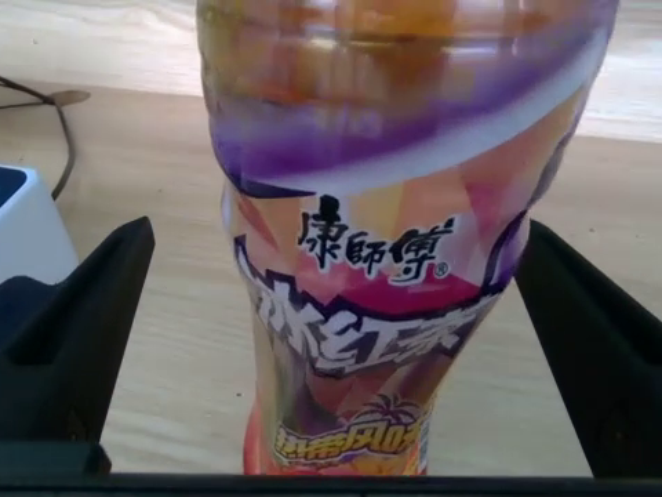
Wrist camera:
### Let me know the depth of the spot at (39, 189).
about 0.221 m

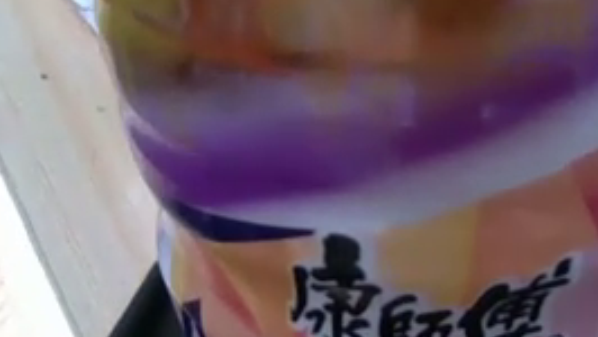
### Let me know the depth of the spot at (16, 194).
about 0.311 m

